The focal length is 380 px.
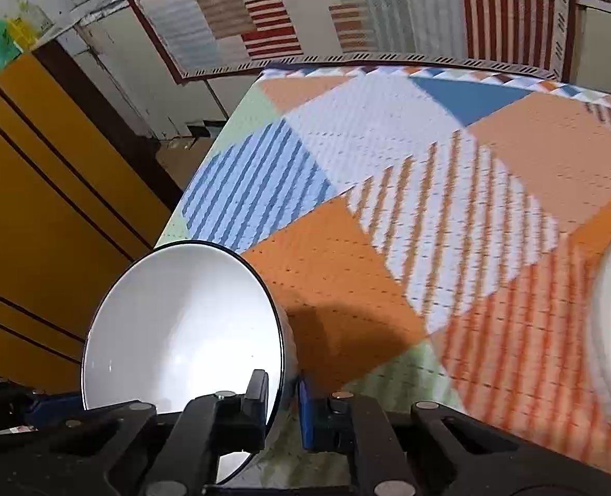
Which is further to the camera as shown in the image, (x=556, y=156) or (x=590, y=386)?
(x=556, y=156)

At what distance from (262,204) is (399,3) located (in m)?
0.902

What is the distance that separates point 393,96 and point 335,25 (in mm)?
855

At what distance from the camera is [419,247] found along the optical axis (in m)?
0.244

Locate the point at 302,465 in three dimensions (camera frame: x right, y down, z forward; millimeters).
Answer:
(0, 120, 192)

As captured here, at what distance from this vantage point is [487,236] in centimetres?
23.3

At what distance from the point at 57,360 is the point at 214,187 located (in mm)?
311

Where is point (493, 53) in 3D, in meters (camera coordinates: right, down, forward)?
(0.525, -0.553, 0.896)

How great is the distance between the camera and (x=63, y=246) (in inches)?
16.16

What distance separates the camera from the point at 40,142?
0.362 meters

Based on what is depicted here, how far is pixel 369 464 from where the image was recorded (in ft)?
0.207

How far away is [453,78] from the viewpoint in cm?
32.2

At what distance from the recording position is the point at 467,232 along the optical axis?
239 millimetres

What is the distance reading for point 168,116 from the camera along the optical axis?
5.304 feet

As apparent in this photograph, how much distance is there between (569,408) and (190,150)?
1725 millimetres

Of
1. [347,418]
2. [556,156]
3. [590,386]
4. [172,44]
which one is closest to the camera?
[347,418]

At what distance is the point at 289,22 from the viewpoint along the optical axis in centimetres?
104.5

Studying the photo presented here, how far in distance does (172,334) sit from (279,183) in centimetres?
16.3

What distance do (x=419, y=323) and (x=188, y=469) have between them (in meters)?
0.182

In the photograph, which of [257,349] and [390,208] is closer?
[257,349]

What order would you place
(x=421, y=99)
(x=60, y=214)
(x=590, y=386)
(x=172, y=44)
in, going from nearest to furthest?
1. (x=590, y=386)
2. (x=421, y=99)
3. (x=60, y=214)
4. (x=172, y=44)

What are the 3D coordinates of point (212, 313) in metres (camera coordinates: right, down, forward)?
(-0.046, 0.032, 0.185)

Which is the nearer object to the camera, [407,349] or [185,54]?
[407,349]
